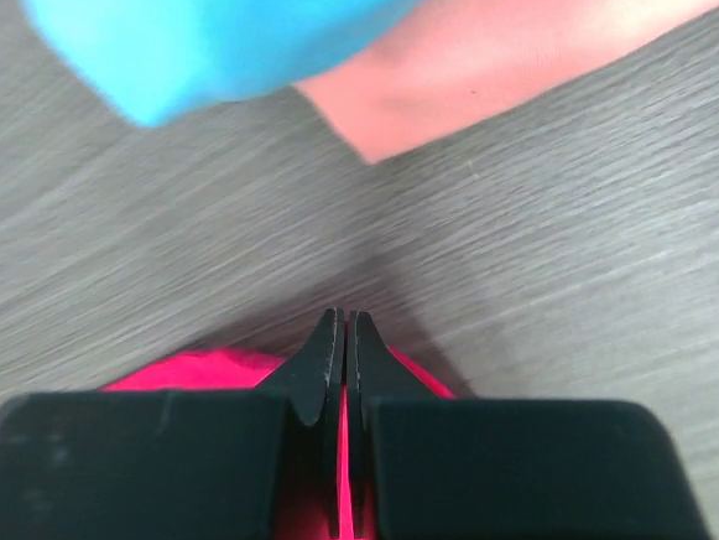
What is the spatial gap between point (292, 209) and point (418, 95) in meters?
0.075

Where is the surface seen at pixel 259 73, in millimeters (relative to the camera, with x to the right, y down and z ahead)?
(-25, -48, 118)

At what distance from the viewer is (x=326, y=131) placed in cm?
18.0

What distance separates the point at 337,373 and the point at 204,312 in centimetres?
13.5

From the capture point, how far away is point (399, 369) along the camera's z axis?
0.316 feet

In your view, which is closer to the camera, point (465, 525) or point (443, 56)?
point (465, 525)

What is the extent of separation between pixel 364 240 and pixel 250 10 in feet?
0.326

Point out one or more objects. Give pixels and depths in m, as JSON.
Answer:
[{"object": "folded turquoise t-shirt", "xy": [206, 30], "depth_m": 0.112}]

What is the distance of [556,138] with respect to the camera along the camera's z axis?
166 millimetres

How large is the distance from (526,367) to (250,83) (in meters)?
0.145

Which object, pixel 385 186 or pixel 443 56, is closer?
pixel 443 56

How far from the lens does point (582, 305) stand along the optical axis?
181 millimetres

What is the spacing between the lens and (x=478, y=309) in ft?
0.619

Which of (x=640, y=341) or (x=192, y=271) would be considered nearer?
(x=640, y=341)

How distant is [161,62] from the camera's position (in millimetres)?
123

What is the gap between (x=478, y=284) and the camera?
0.186m

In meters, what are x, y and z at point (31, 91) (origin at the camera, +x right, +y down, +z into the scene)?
(-0.137, -0.075, 0.199)

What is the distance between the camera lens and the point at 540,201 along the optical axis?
173 mm
